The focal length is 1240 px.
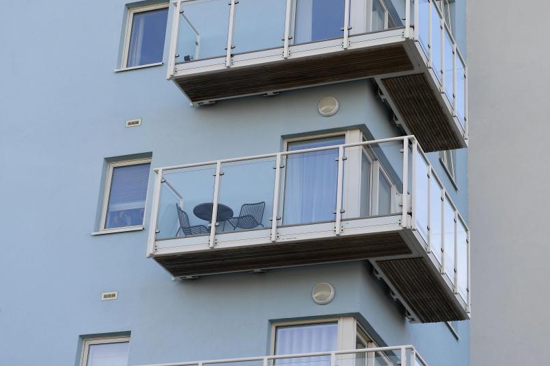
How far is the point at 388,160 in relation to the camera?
15.8 m

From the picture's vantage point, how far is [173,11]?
62.7ft

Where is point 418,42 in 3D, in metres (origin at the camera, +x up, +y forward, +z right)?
(1.87, 16.51, 1.91)

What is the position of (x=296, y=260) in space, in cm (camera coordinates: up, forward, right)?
(-101, 1615, 29)

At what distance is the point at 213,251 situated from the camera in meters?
16.1

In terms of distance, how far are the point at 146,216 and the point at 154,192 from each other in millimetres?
836

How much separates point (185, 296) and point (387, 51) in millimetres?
4279

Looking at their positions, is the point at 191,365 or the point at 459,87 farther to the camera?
the point at 459,87

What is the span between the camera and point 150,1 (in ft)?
64.1

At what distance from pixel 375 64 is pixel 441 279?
3.03m

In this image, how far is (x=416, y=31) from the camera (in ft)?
53.9

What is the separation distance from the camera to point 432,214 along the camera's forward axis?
1632cm

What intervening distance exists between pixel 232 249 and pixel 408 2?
4077mm

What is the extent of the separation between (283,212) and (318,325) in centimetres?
152

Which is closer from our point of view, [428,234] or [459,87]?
[428,234]

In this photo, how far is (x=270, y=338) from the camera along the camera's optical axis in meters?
16.1

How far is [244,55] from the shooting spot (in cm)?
1706

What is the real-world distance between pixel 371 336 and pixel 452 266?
1.74m

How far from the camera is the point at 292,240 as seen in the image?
15550 millimetres

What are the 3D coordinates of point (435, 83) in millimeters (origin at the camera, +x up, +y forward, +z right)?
(1400, 17347, 2252)
